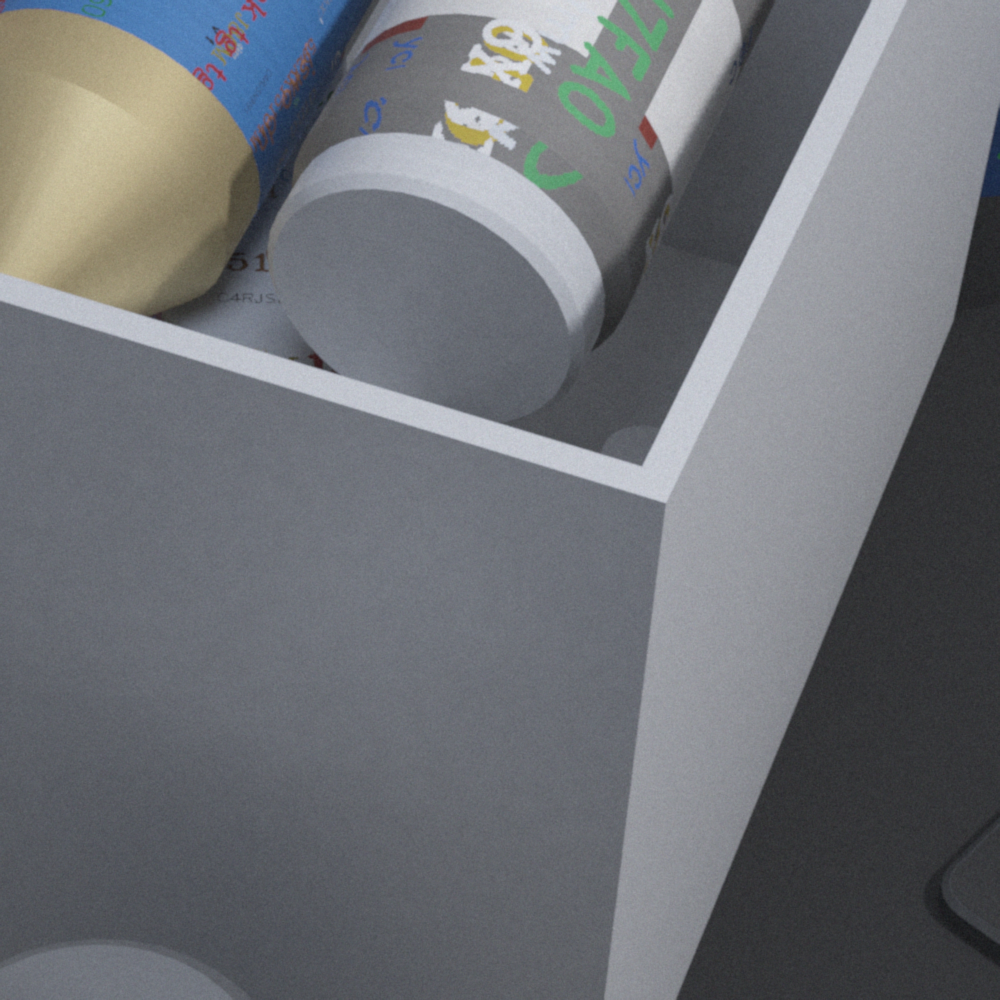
From where the picture was taken, the jar seen at <498, 188> is about 52.6 centimeters away.
Between the spot at <518, 867> and the spot at <802, 33>, the nearer to the camera turns out to be the spot at <518, 867>.
In this photo, of the spot at <289, 416> and the spot at <59, 679>, the more distant one is the spot at <59, 679>.
The distance of the spot at <802, 33> from the jar seen at <498, 188> is about 24.0 centimeters.
Between the spot at <814, 456> and the spot at <628, 446>, the one lying at greater depth is the spot at <628, 446>.
